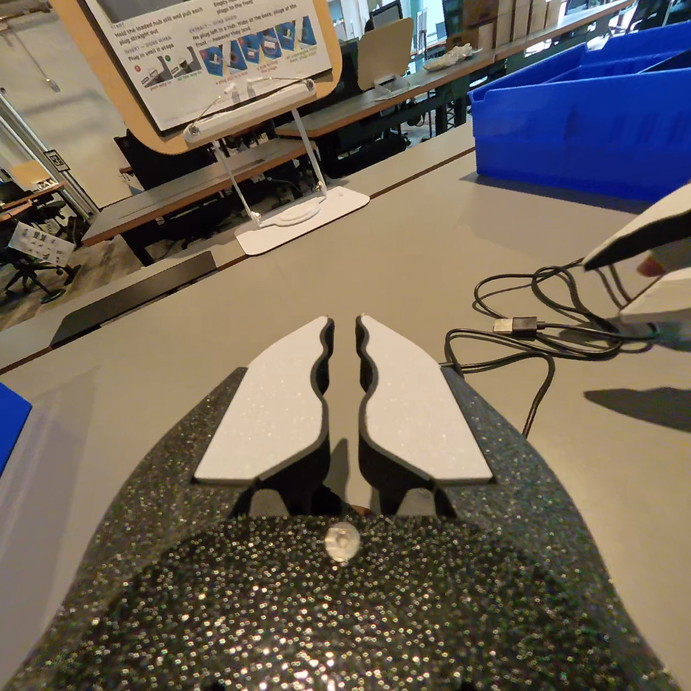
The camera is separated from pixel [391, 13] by 77.1 in.
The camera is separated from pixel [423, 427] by 3.0 in.
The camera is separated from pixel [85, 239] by 51.8 in.
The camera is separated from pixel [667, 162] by 10.2 in.
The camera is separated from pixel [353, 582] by 1.8 in.
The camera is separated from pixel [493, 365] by 8.0 in.
